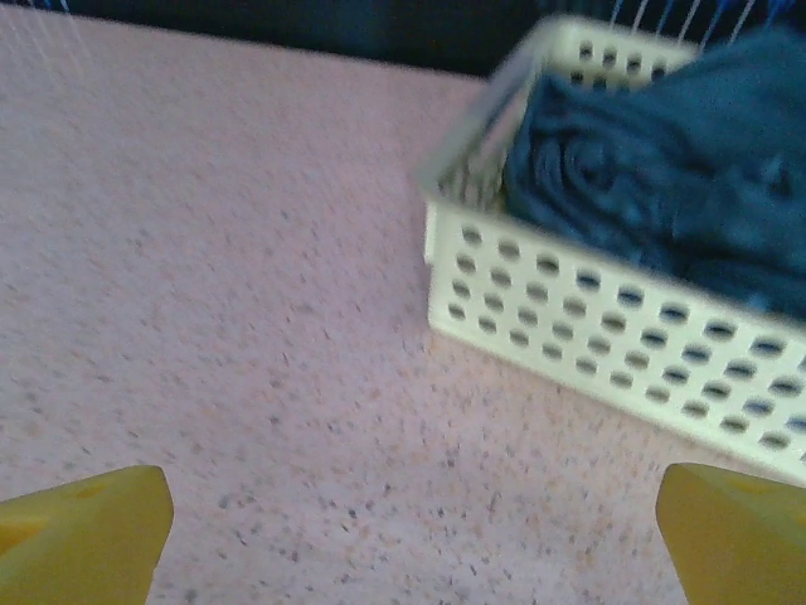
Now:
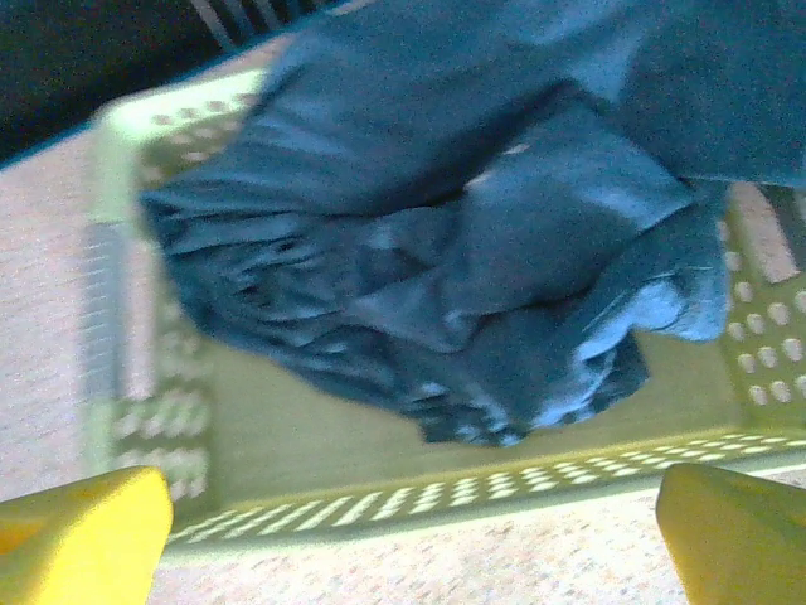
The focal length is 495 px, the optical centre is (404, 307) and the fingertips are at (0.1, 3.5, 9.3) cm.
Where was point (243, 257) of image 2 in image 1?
[606, 148]
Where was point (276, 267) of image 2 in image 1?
[626, 173]
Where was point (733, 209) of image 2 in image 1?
out of view
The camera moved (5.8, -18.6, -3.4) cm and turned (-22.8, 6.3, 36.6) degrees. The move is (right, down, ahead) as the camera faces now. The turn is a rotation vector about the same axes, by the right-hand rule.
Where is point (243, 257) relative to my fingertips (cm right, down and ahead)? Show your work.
Match in image 1: (606, 148)
Lens distortion: small
With the camera's turn undone = (606, 148) rotated by (22.8, -6.3, -36.6) degrees = (357, -203)
Parallax in y = -203 − 257 = -460 px
Pixels from centre = -203 − 307 = -510 px
Depth = (focal length × move down − pixels from centre × move ahead) / parallax = (495 × (-18.6) − (-510) × (-3.4)) / (-460) = (-9207 − 1734) / (-460) = -10941 / (-460) = 23.8 cm
Right of the camera = (x − centre x) × depth / focal length = (243 − 404) × 23.8 / 495 = -7.7 cm
Down from the camera = (y − centre y) × depth / focal length = (257 − 307) × 23.8 / 495 = -2.4 cm
Offset = (right, down, depth) − fingertips = (-7.7, -2.4, 23.8) − (0.1, 3.5, 9.3) = (-7.8, -5.9, 14.5) cm
Between the fingers? no
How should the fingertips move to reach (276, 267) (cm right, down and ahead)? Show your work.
Match in image 1: (626, 173)
Lens distortion: small
With the camera's turn undone = (626, 173) rotated by (22.8, -6.3, -36.6) degrees = (396, -183)
Parallax in y = -183 − 267 = -450 px
Pixels from centre = -183 − 307 = -490 px
Depth = (focal length × move down − pixels from centre × move ahead) / parallax = (495 × (-18.6) − (-490) × (-3.4)) / (-450) = (-9207 − 1666) / (-450) = -10873 / (-450) = 24.2 cm
Right of the camera = (x − centre x) × depth / focal length = (276 − 404) × 24.2 / 495 = -6.3 cm
Down from the camera = (y − centre y) × depth / focal length = (267 − 307) × 24.2 / 495 = -2.0 cm
Offset = (right, down, depth) − fingertips = (-6.3, -2.0, 24.2) − (0.1, 3.5, 9.3) = (-6.4, -5.5, 14.9) cm
Between the fingers? no
